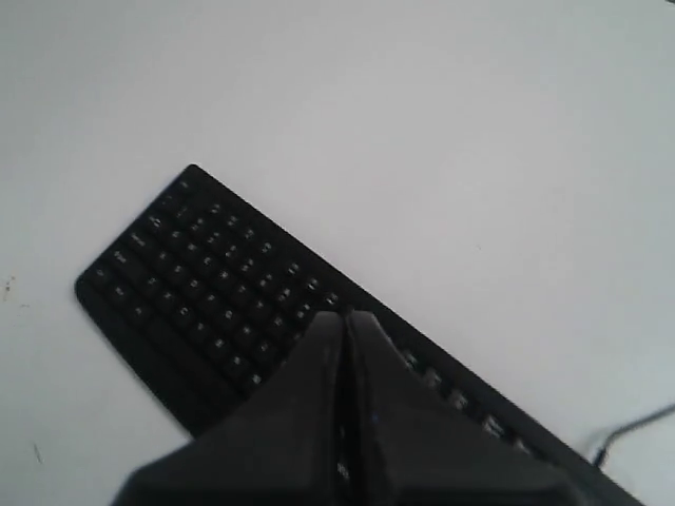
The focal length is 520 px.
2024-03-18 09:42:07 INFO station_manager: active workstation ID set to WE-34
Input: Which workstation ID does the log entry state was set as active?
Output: The log entry states that the active workstation ID was set to WE-34.
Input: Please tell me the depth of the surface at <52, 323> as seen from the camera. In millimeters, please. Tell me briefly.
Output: 417 mm, roughly.
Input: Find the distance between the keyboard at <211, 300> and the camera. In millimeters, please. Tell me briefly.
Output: 384 mm or so.
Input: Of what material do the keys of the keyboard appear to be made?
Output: The keys appear to be made of plastic.
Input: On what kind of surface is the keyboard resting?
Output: A plain white surface
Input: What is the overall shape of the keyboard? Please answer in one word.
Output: Rectangular
